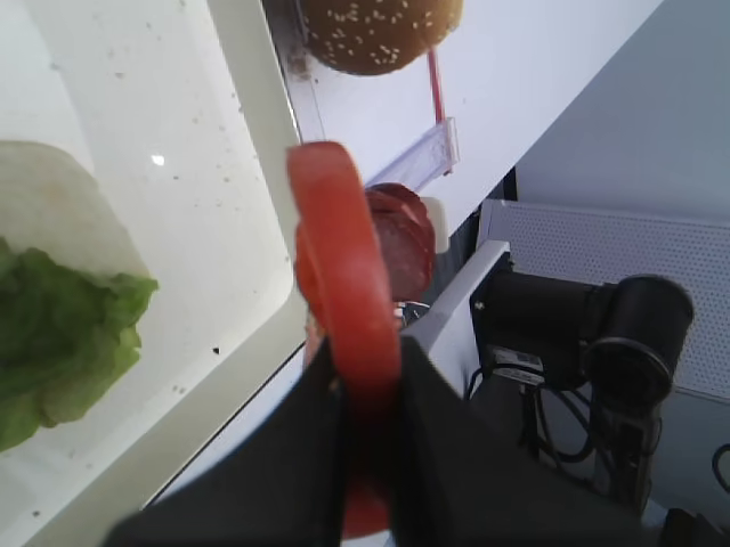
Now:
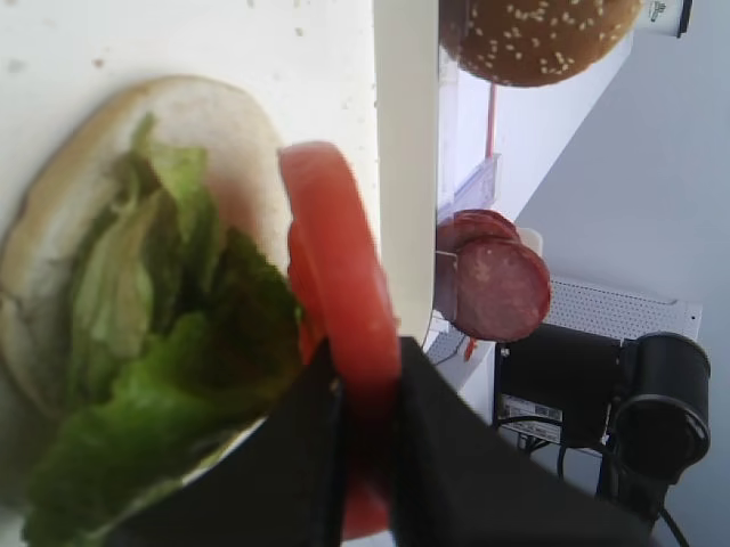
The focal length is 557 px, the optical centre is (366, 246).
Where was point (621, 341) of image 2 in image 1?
[597, 286]
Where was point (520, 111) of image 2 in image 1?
[487, 67]
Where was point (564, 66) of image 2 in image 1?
[392, 56]
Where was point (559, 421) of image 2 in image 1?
[540, 366]
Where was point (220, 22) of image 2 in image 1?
[24, 88]
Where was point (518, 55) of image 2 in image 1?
[350, 52]
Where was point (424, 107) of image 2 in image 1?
[279, 108]
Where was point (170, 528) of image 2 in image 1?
on the gripper
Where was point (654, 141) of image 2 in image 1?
out of view
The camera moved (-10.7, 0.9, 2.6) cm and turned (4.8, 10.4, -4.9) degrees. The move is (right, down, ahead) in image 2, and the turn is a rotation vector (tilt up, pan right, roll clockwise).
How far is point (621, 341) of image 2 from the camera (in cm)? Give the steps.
In image 1: (597, 286)
Lens distortion: small
Without the rotation = (597, 286) rotated by (-4.8, -10.4, 4.9) degrees = (482, 344)
Shift in x = 482 - 621 = -139 px
Pixels from centre = 482 - 366 = 116 px
Depth = (focal length · move right - pixels from centre · move ahead) / shift = (557 · (-10.7) - 116 · 2.6) / (-139) = (-5959.9 - 301.6) / (-139) = -6261.5 / (-139) = 45.0 cm
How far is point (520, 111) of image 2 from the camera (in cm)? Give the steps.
In image 1: (487, 67)
Lens distortion: small
Without the rotation = (487, 67) rotated by (-4.8, -10.4, 4.9) degrees = (395, 127)
Shift in x = 395 - 520 = -125 px
Pixels from centre = 395 - 366 = 29 px
Depth = (focal length · move right - pixels from centre · move ahead) / shift = (557 · (-10.7) - 29 · 2.6) / (-125) = (-5959.9 - 75.4) / (-125) = -6035.3 / (-125) = 48.3 cm
